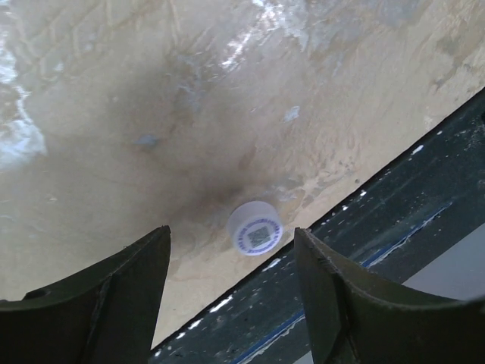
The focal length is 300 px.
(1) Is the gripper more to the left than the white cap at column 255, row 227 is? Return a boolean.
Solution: true
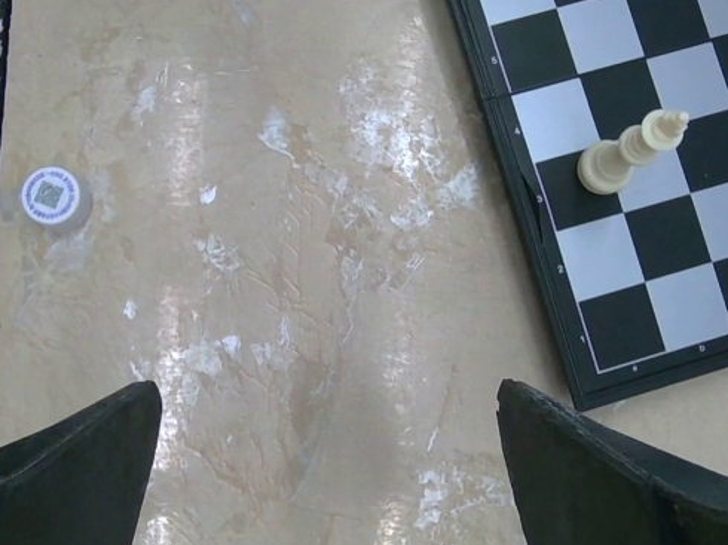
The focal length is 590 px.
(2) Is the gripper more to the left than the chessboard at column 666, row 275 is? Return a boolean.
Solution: true
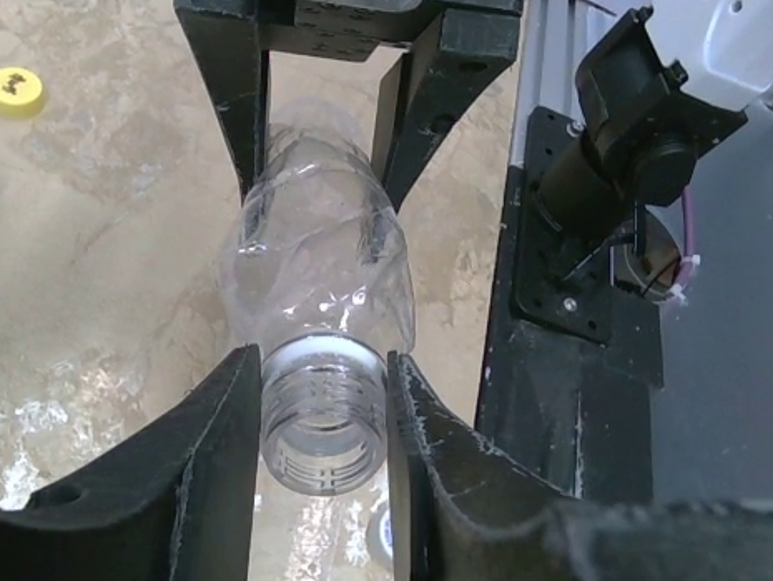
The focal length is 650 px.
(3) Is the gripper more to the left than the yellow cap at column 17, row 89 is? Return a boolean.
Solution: false
